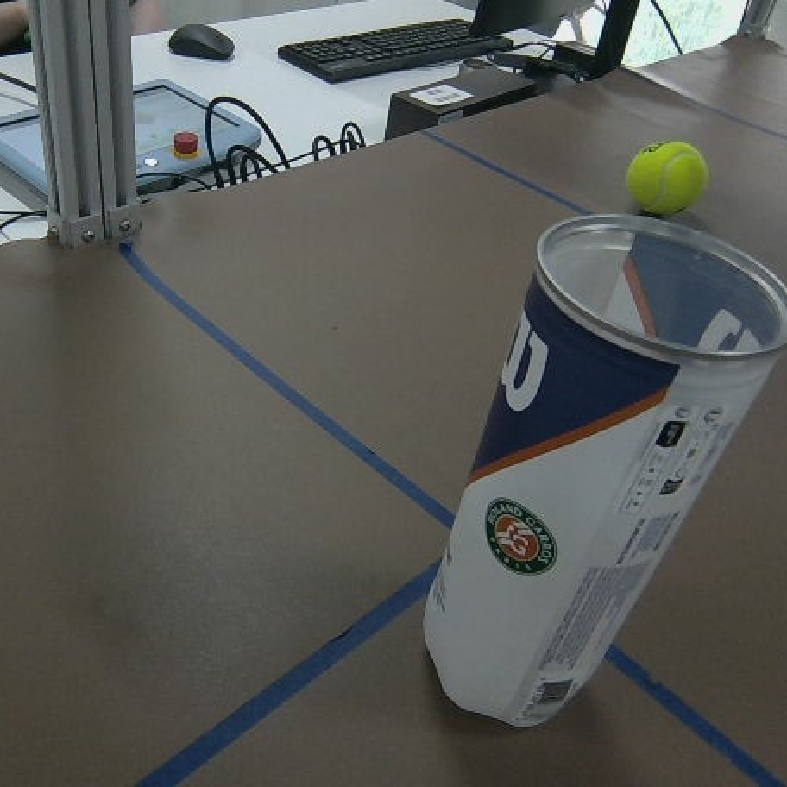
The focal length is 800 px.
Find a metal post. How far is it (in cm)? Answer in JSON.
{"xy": [80, 23], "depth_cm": 52.5}
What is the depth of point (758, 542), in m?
0.445
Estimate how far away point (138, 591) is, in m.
0.387
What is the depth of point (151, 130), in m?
0.985
